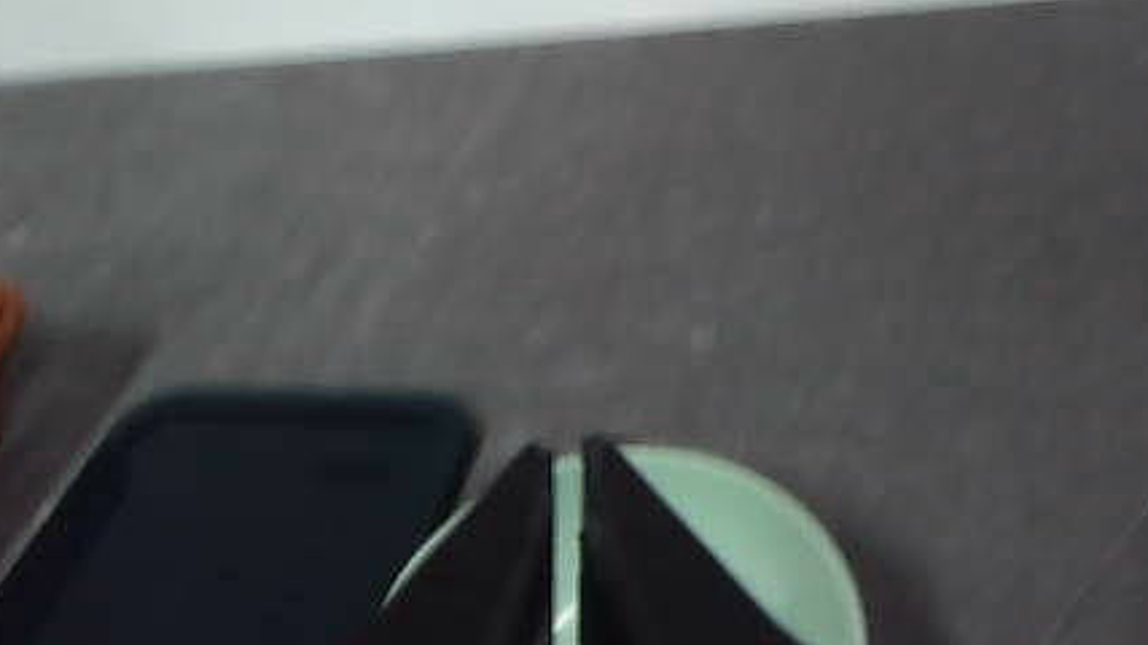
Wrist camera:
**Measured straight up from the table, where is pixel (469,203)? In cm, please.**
0.0 centimetres

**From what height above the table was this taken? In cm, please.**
33.0 centimetres

